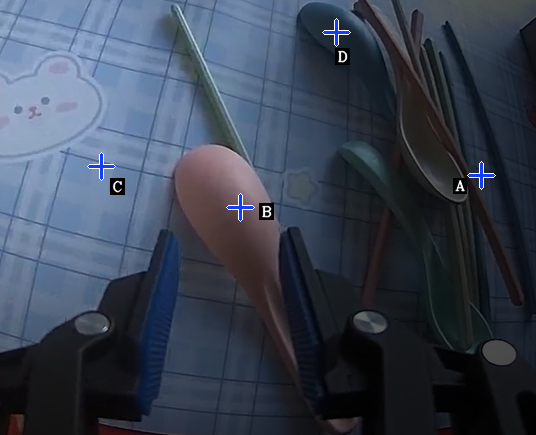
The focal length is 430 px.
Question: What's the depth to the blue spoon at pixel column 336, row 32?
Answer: 23.1 centimetres.

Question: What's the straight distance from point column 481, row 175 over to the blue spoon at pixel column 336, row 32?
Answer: 13.9 centimetres.

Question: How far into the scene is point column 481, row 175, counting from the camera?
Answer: 27.0 centimetres.

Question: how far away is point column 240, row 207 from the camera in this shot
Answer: 18.2 centimetres.

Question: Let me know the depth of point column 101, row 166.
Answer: 18.3 centimetres.

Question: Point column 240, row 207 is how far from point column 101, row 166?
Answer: 6.6 centimetres.

